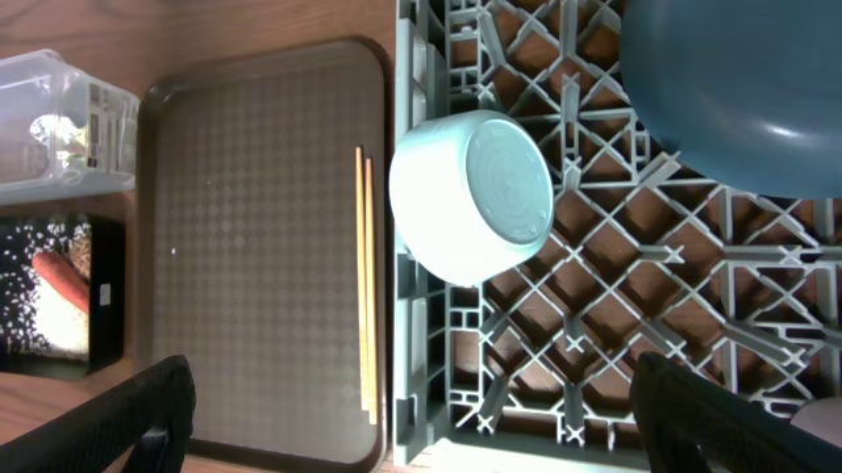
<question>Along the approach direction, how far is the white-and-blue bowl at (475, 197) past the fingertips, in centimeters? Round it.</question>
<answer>16 cm.</answer>
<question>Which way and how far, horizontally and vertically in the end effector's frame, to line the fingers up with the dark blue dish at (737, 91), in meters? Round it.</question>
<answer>0.17 m right, 0.05 m up.</answer>
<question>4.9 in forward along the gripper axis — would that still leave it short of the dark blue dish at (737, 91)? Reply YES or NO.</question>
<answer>YES.</answer>
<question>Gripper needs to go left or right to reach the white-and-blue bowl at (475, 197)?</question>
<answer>Right.</answer>
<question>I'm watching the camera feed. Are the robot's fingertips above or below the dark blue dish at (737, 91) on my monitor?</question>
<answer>Below.</answer>
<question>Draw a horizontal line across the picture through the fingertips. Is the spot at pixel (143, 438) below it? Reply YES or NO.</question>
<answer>YES.</answer>
